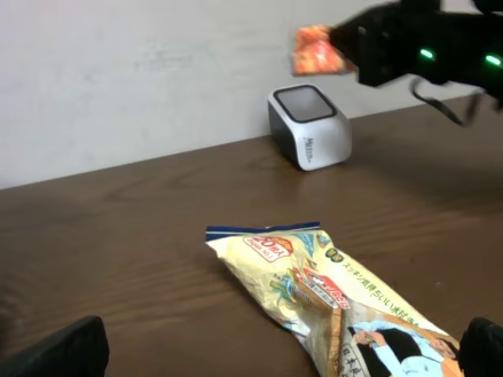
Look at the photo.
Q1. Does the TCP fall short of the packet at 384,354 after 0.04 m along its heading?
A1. yep

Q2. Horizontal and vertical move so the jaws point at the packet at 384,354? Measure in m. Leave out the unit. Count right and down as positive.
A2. [0.057, 0.090]

